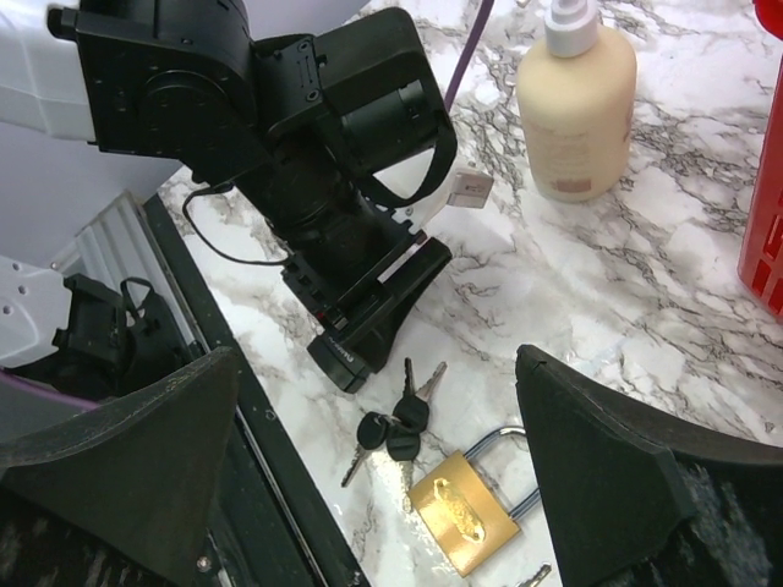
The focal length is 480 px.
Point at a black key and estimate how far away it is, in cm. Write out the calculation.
Position in the image: (411, 410)
Edges: (400, 400), (426, 426)
Span in the image = √((426 − 400)² + (426 − 400)²) = 37 px
Actual span ≈ 2.8 cm
Depth = focal length × actual span / span in the image = 480 × 2.8 / 37 = 36.3 cm
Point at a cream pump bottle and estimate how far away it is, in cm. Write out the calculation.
Position in the image: (578, 73)
Edges: (518, 100), (633, 100)
Span in the image = 633 − 518 = 115 px
Actual span ≈ 7.4 cm
Depth = focal length × actual span / span in the image = 480 × 7.4 / 115 = 30.9 cm
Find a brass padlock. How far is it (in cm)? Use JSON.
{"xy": [466, 519], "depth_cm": 32.3}
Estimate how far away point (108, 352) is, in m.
0.38
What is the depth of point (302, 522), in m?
0.38
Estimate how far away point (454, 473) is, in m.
0.34
